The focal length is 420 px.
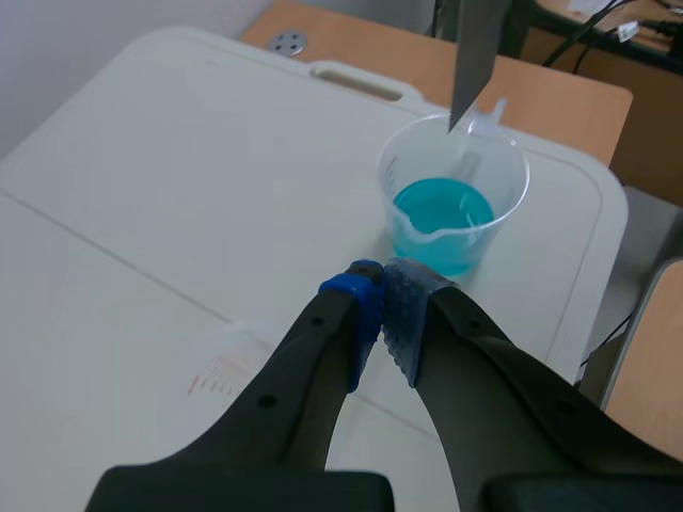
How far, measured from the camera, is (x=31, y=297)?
35.4 centimetres

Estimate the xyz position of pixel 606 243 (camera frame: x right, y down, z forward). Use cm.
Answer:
(20.0, -1.5, 31.8)

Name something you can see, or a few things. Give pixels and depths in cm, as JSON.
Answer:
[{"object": "blue solution", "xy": [444, 219], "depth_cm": 33.1}]

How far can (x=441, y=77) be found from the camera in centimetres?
71.9

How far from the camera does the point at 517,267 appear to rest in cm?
31.8

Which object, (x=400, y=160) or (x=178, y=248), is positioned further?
(x=178, y=248)

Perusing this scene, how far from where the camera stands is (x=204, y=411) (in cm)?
29.7

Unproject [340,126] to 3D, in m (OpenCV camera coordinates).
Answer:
(-0.004, -0.134, 0.407)

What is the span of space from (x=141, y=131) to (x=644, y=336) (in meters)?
0.61

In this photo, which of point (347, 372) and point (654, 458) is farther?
point (347, 372)

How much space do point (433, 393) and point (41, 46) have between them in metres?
0.67

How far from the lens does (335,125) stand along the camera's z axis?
1.339 feet

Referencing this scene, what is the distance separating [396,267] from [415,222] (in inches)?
8.30

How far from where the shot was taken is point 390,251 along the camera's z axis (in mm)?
339

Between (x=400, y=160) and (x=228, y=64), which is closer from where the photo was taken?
(x=400, y=160)

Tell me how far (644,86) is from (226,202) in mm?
859

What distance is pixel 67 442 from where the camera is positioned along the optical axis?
0.30m

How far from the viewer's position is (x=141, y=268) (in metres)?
0.36
